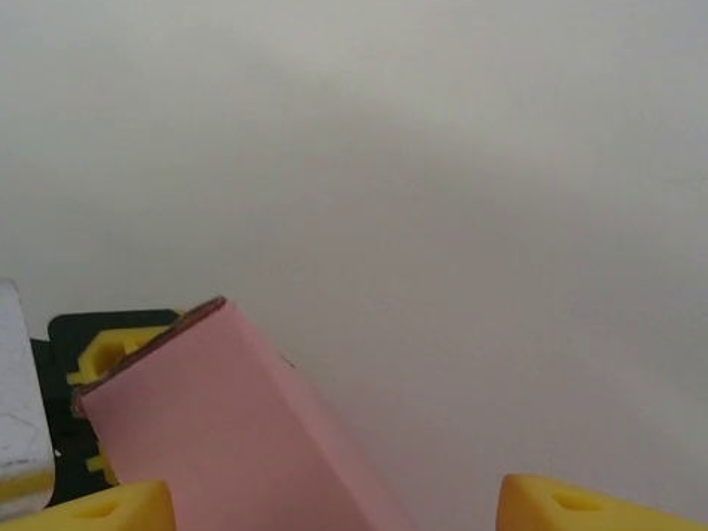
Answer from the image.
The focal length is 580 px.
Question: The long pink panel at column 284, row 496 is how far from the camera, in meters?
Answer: about 0.12 meters

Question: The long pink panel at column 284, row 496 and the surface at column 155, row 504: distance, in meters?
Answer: about 0.04 meters

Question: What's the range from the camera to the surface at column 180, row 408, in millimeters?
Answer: about 125 millimeters

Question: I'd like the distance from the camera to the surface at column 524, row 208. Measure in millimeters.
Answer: about 213 millimeters

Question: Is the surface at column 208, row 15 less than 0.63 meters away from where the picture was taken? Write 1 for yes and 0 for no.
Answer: 1

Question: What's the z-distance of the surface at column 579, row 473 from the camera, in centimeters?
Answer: about 18 centimeters

